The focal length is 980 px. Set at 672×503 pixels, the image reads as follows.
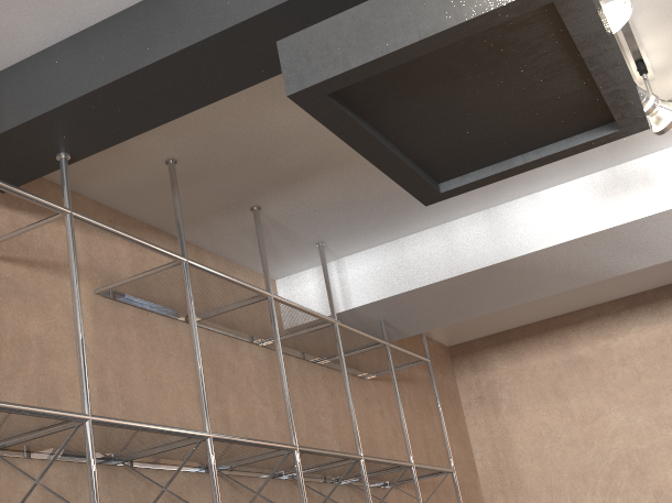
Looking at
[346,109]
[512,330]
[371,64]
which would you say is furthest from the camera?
[512,330]

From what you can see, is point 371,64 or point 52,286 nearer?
point 371,64

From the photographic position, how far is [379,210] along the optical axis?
13.1 ft

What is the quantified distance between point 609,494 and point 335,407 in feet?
7.52

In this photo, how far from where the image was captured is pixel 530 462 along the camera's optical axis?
6.35 meters

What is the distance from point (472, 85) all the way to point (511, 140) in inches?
12.8

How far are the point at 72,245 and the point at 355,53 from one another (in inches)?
44.6

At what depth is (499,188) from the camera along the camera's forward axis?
4.01 m

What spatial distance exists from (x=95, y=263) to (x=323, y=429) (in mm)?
1656

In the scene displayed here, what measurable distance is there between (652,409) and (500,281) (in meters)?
2.28

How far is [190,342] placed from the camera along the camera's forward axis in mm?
3706

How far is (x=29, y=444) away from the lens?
9.01 feet

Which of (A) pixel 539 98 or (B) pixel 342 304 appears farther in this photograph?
(B) pixel 342 304

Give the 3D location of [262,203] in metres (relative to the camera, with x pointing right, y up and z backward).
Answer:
(-0.28, 0.18, -3.71)

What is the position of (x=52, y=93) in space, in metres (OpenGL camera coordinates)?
(-0.73, 0.41, -2.47)

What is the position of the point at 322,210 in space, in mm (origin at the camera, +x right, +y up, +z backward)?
(-56, 162, -3887)

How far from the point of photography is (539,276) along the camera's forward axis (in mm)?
4426

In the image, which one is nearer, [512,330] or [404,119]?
[404,119]

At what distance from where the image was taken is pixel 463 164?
2364mm

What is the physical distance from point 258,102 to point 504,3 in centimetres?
140

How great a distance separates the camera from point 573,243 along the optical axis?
4.06 metres

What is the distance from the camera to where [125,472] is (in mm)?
3101

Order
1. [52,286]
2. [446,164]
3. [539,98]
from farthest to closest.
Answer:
[52,286]
[446,164]
[539,98]
